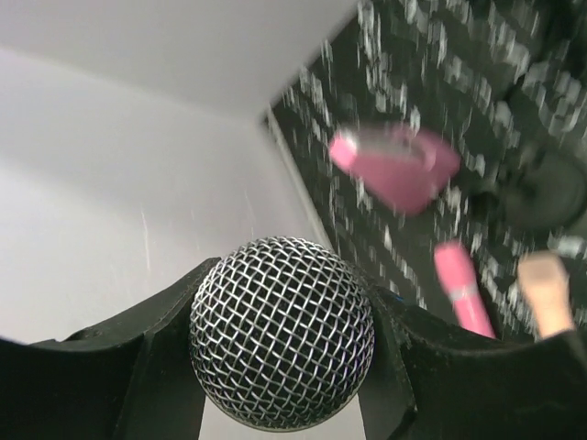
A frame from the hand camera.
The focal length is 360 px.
> Please tell me the depth of the point at 304,346 as seen from the camera. Use centimeters. Leave out the unit.
9.1
> Between the point at 124,115 and the point at 146,77, how far is it (centimeters)? Leave out the unit.
10.1
> please estimate depth for the point at 202,258
Use centimeters. Leave out the unit.
54.4
> depth from camera for the point at 16,49
Use centimeters. Leave out the unit.
51.9
> Find the depth of the point at 124,115. Use centimeters. Leave out the unit.
59.3
> what is distance between the point at 60,159 and the point at 304,346
Use centimeters. Leave out the unit.
51.0
